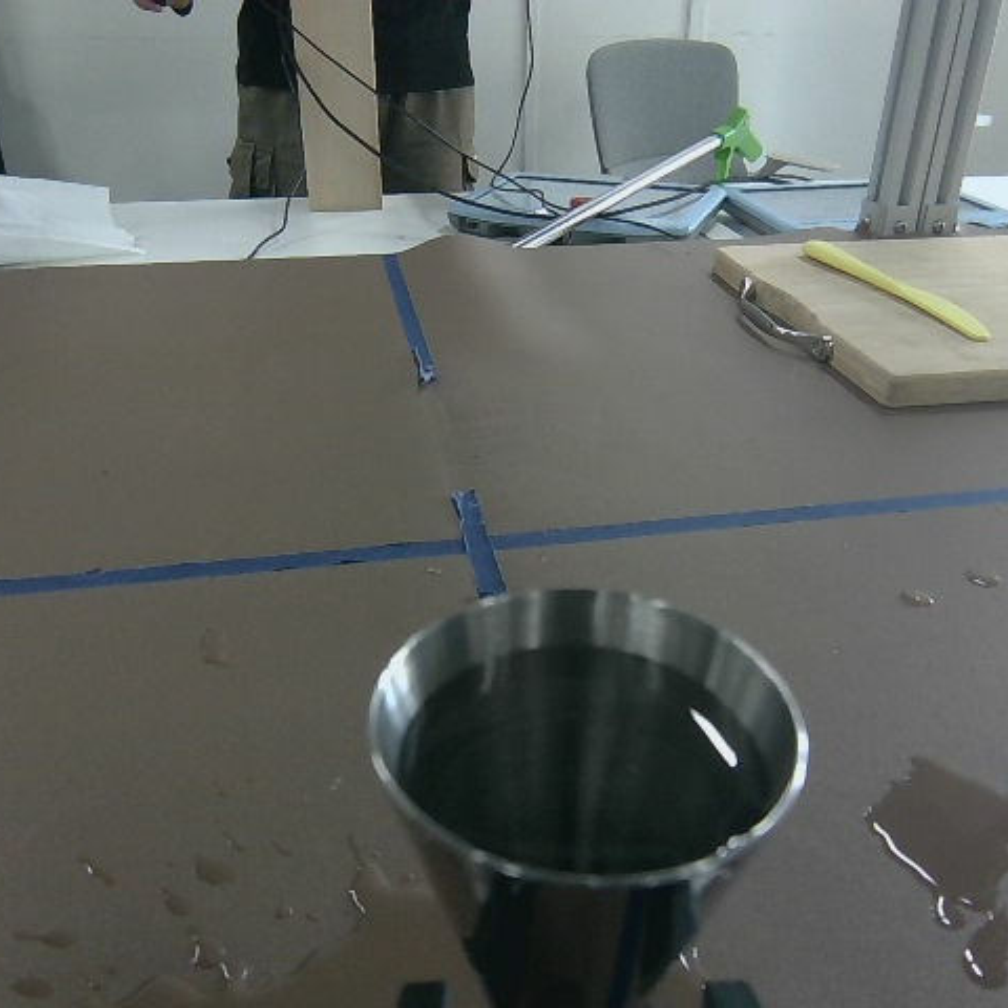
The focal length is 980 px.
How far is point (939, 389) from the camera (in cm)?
46.9
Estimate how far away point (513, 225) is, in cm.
113.4
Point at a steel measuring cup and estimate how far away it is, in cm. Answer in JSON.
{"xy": [586, 843], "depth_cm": 15.0}
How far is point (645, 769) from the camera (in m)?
0.144
